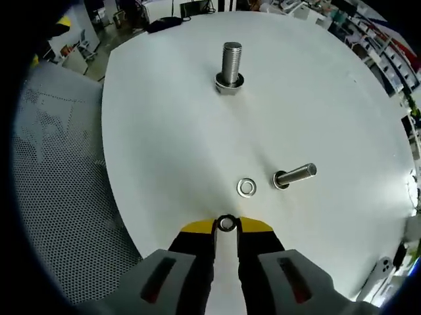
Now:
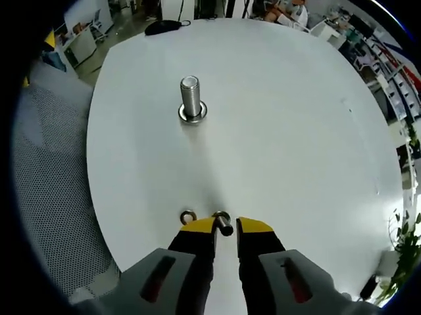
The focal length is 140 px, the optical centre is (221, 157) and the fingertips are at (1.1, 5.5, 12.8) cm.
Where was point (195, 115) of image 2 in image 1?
[233, 81]
